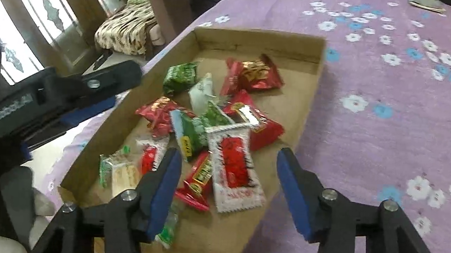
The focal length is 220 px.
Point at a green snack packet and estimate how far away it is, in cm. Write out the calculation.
Location: (180, 76)
Edge pixels: (163, 82), (196, 75)
Span in the image = sqrt((196 - 163)^2 + (82 - 75)^2) = 34 px
True span: about 4.2 cm
Depth = focal length * true span / span in the image = 220 * 4.2 / 34 = 27.2 cm
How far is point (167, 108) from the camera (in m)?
0.22
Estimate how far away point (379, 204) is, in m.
0.13
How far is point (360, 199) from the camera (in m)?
0.14
